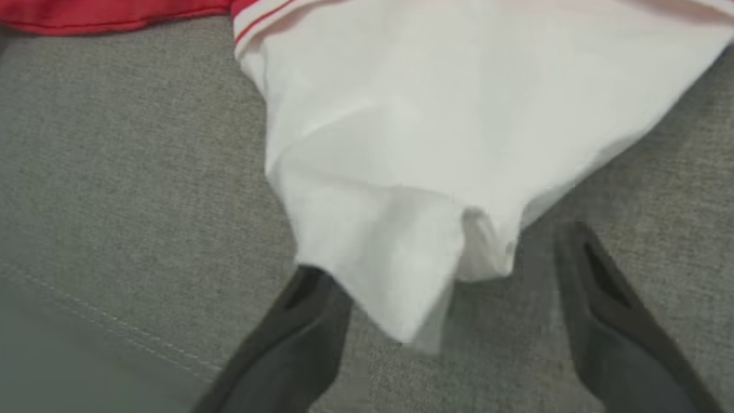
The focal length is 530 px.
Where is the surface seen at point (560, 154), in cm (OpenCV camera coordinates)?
(4.2, -1.1, 11.1)

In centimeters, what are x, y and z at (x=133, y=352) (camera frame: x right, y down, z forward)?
(-8.2, 5.2, 20.1)

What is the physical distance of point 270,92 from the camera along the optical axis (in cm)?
15.5

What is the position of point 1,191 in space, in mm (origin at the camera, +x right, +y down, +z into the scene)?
(-171, -7, 270)

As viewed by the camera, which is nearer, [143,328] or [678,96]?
[678,96]

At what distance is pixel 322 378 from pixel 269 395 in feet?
0.051

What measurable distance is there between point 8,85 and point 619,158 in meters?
0.302

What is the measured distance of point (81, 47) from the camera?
0.867 feet

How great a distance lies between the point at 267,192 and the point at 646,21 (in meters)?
0.122

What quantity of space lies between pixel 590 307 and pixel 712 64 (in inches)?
3.03

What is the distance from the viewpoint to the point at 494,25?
0.131 metres

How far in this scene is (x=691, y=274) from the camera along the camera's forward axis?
110mm

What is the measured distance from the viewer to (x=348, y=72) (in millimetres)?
145

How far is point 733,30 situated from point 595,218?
51 millimetres

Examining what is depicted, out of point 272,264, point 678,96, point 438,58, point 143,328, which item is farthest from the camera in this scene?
point 143,328

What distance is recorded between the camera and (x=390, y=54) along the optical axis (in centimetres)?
14.1

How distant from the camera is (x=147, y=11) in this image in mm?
229

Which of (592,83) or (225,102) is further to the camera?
(225,102)

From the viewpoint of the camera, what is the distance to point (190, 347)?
0.609 ft

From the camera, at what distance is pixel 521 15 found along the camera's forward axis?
0.424ft

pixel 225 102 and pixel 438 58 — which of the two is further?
pixel 225 102

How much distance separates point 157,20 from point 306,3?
0.329 feet

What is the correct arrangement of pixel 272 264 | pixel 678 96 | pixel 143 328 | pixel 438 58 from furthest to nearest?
pixel 143 328 > pixel 272 264 > pixel 438 58 > pixel 678 96
